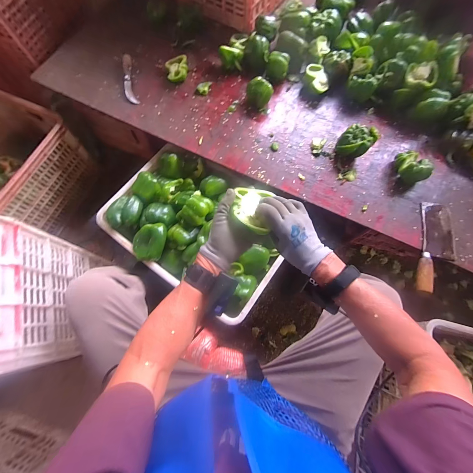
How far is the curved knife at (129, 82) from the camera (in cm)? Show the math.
Edges: (124, 53), (134, 104)
Physical span across the line of sight ≈ 16.8 cm
Apparent span = √((134 − 124)² + (104 − 53)²) = 52 px
Focal length ≈ 240 px
Depth = focal length × physical span / apparent span = 240 × 16.8 / 52 = 77.5 cm
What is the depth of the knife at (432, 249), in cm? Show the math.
Edges: (438, 203), (432, 293)
Physical span across the line of sight ≈ 22.9 cm
Apparent span = √((438 − 432)² + (293 − 203)²) = 90 px
Depth = focal length × physical span / apparent span = 240 × 22.9 / 90 = 61.1 cm
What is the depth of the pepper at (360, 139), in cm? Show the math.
Edges: (339, 157), (372, 126)
Physical span across the line of sight ≈ 12.5 cm
Apparent span = √((372 − 339)² + (157 − 126)²) = 45 px
Depth = focal length × physical span / apparent span = 240 × 12.5 / 45 = 66.7 cm
